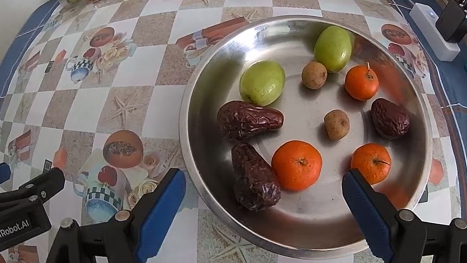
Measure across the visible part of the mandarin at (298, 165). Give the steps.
Physical span ≈ 3.8 cm
Opposite edges: (287, 141), (308, 187)
Apparent span = √((308 − 287)² + (187 − 141)²) = 51 px
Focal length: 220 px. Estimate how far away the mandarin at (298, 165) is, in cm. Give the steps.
Depth = focal length × physical span ÷ apparent span = 220 × 3.8 ÷ 51 = 16.4 cm
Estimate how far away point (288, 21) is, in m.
0.221
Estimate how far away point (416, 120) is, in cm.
17.5
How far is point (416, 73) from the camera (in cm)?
23.2
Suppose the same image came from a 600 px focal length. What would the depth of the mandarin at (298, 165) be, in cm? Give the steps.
Depth = focal length × physical span ÷ apparent span = 600 × 3.8 ÷ 51 = 44.7 cm
